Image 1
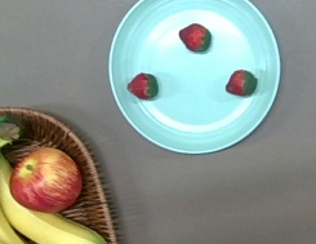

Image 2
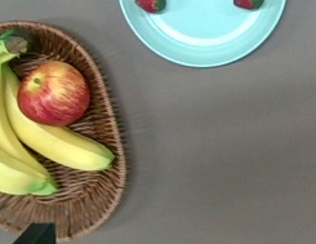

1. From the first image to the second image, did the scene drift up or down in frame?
Up.
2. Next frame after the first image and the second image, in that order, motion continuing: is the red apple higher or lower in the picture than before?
Higher.
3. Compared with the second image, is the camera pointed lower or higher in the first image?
Higher.
